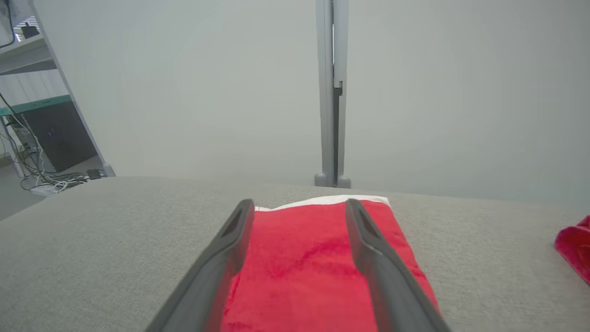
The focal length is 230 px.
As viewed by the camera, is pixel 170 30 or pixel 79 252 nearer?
pixel 79 252

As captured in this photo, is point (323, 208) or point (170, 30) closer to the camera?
point (323, 208)

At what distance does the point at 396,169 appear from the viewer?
0.639m

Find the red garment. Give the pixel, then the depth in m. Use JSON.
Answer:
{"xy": [299, 258], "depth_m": 0.195}

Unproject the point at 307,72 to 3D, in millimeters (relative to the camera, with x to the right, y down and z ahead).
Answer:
(38, -295, 598)

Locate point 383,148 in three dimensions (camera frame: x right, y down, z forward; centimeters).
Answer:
(24.9, -9.9, 62.3)

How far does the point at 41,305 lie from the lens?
212 mm

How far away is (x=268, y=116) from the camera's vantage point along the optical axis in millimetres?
690

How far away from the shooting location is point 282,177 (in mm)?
784

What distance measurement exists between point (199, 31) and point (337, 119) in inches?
17.97

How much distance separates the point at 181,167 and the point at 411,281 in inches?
37.75

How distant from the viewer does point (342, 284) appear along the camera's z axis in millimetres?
172

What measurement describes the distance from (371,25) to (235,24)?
34.7 cm

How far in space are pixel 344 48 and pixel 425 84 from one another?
0.209 meters

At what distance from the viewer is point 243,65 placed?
0.637 m

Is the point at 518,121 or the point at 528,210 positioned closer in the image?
the point at 528,210

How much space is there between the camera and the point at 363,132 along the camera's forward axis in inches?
24.38

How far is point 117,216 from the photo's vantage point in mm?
349
